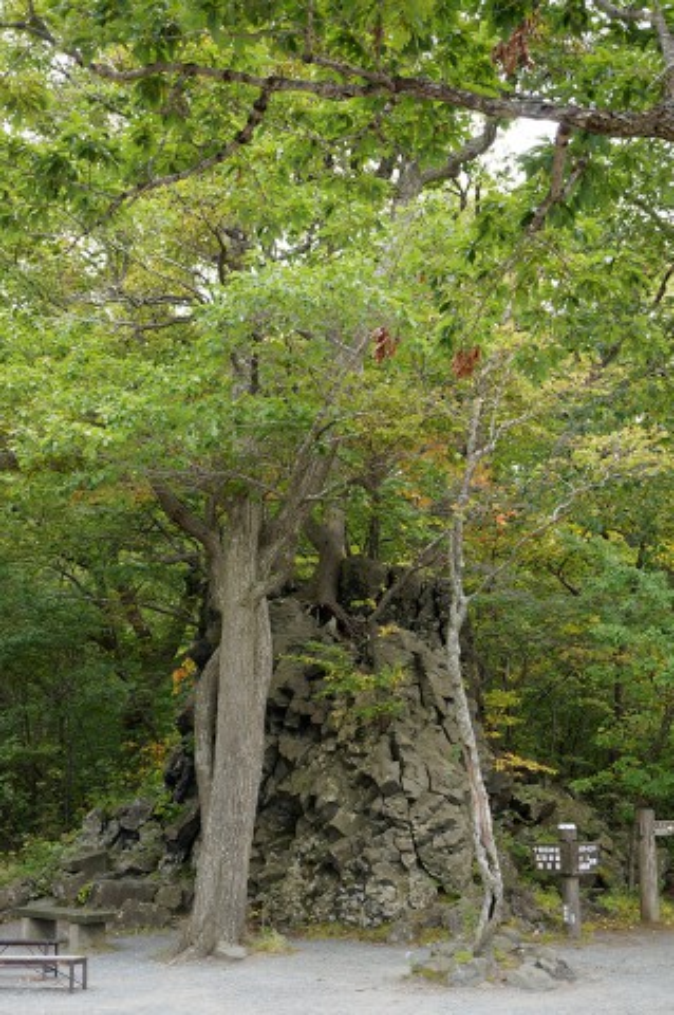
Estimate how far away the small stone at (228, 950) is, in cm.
1230.5
